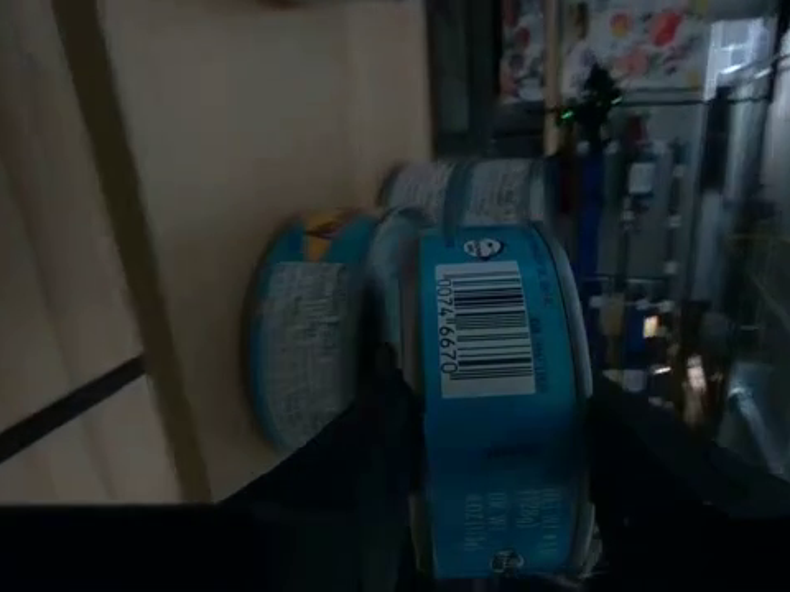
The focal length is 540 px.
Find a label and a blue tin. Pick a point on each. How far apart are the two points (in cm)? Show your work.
Label: pixel (308, 298), depth: about 14.5 cm
Blue tin: pixel (501, 326), depth: about 9.8 cm
Gap across the image: about 4.7 cm
Depth gap = 14.5 - 9.8 = 4.7 cm
Distance = sqrt(gap across the image^2 + depth gap^2) = sqrt(4.7^2 + 4.7^2) = 6.6 cm
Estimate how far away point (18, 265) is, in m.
0.225
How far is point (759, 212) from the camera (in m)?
4.384
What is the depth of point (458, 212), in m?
0.205
